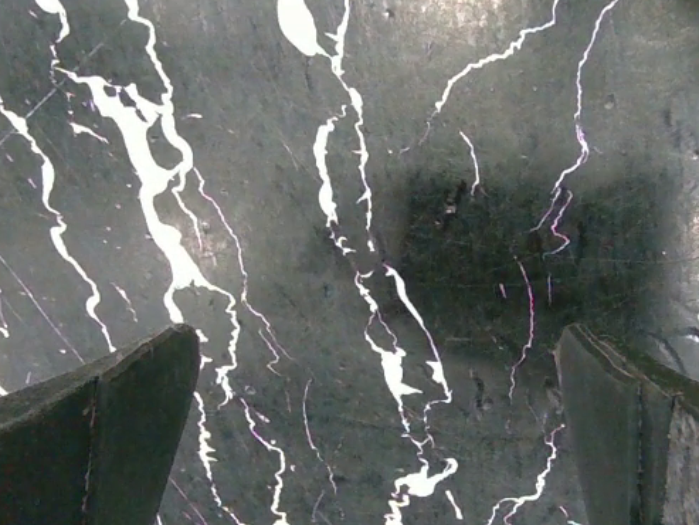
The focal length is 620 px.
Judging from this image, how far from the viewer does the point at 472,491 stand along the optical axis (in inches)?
7.28

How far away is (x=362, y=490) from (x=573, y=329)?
9.8 centimetres

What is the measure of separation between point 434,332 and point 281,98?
7.4cm

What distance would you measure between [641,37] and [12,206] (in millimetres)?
184

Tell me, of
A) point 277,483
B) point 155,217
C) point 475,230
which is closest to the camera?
point 475,230

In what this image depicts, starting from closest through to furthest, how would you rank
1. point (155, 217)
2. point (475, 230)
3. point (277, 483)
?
point (475, 230)
point (155, 217)
point (277, 483)

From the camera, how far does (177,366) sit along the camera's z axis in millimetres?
139

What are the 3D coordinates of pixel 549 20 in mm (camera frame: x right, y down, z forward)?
(44, -53, 131)

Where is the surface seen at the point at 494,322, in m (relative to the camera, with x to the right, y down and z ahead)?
(0.039, 0.016, 0.162)

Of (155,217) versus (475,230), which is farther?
(155,217)

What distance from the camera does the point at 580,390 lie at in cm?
12.7

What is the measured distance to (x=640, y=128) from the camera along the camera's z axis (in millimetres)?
133

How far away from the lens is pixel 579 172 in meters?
0.141

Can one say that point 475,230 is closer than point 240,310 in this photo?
Yes

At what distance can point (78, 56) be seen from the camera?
0.172 metres

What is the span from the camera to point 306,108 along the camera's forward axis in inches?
6.17

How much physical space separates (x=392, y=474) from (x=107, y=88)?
139 mm

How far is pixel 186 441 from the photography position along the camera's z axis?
214 mm

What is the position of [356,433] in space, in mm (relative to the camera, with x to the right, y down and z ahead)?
(3, 53, 190)

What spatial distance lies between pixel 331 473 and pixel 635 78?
0.146 metres

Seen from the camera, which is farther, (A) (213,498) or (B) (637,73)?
(A) (213,498)

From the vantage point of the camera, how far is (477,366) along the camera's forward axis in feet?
0.553

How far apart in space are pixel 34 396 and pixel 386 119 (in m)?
0.095
